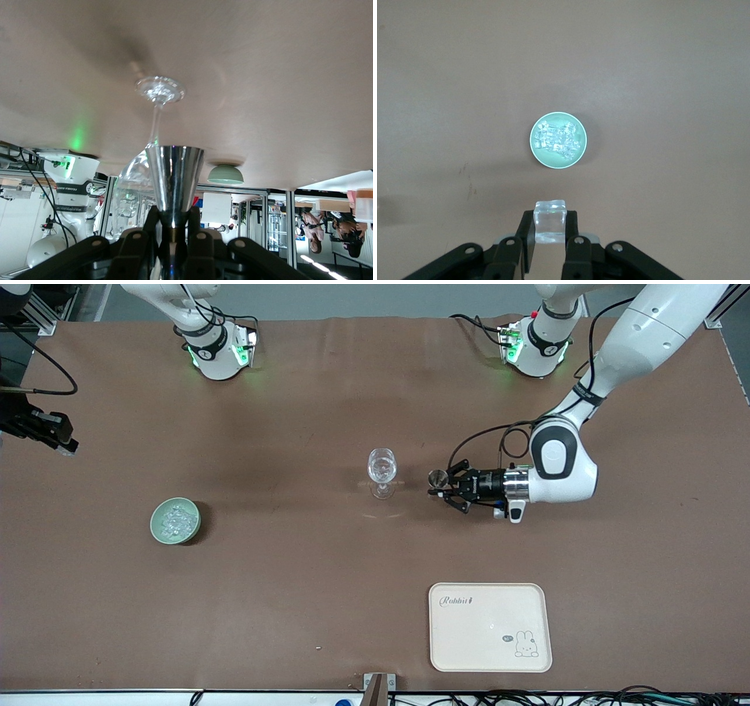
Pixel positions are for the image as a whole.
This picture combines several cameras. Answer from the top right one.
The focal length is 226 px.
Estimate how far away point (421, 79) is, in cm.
57.2
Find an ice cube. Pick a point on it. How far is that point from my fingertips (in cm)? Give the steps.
Where the fingertips would meet: pixel (550, 223), depth ≈ 16.4 cm
Ice cube: pixel (550, 221), depth ≈ 15.0 cm
Ahead = object depth − fingertip depth = 15.0 − 16.4 = -1.4 cm
Right of the fingertips ≈ 0.1 cm
Down from the fingertips ≈ -0.6 cm
Distance = √(ahead² + right² + down²) = √((-1.4)² + 0.1² + (-0.6)²) = 1.5 cm
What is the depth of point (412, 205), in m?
0.600
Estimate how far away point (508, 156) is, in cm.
58.9
